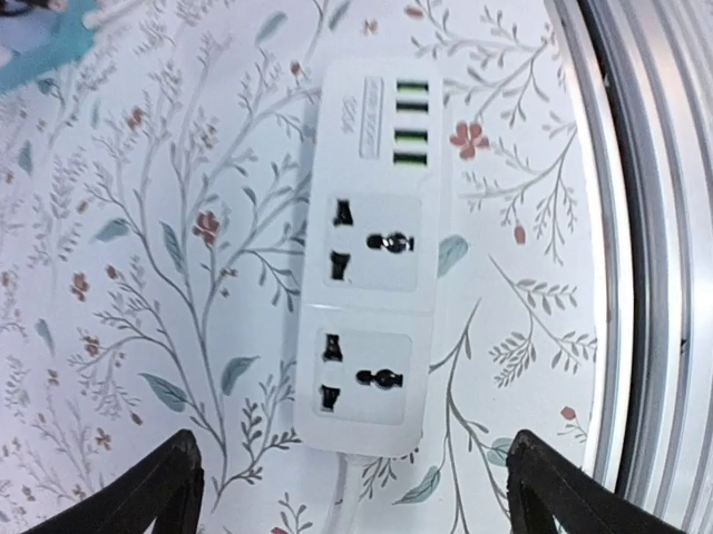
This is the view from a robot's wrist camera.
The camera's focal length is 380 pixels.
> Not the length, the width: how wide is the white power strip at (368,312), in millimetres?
Around 48 millimetres.
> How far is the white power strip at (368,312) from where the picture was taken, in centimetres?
Around 13.5 centimetres.
